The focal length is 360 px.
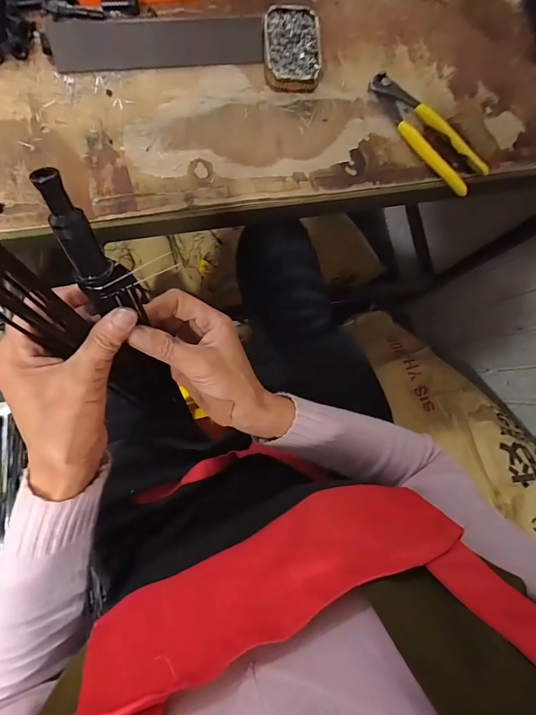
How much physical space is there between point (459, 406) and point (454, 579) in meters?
0.63

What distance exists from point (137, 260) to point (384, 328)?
725 mm

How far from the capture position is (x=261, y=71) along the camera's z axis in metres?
0.40

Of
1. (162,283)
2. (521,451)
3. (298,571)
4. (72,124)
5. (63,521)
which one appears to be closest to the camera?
(298,571)

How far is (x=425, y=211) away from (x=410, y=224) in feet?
0.18

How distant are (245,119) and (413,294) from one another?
80.3cm

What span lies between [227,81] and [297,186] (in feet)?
0.46

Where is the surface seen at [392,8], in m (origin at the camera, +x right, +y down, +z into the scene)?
(0.147, -0.411, 0.428)

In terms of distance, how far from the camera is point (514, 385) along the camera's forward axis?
78.6 cm

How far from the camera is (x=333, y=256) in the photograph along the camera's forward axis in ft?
3.47

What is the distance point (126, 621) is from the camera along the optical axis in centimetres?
22.7

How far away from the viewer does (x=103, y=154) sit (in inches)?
14.75

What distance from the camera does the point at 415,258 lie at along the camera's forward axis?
101.0 centimetres

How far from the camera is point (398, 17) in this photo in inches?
16.82

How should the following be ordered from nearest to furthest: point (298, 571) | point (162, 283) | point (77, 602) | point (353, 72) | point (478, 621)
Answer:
point (478, 621)
point (298, 571)
point (77, 602)
point (353, 72)
point (162, 283)

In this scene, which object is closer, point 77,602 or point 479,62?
point 77,602

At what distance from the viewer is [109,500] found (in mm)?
419

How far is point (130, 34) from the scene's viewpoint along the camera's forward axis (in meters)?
0.37

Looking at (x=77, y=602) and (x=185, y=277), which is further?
(x=185, y=277)

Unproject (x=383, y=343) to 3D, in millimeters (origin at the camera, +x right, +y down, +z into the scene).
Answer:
(282, -35, 889)

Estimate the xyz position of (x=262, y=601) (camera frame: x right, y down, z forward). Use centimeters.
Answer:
(-0.3, 14.6, 21.8)

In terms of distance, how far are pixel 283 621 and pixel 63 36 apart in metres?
0.54
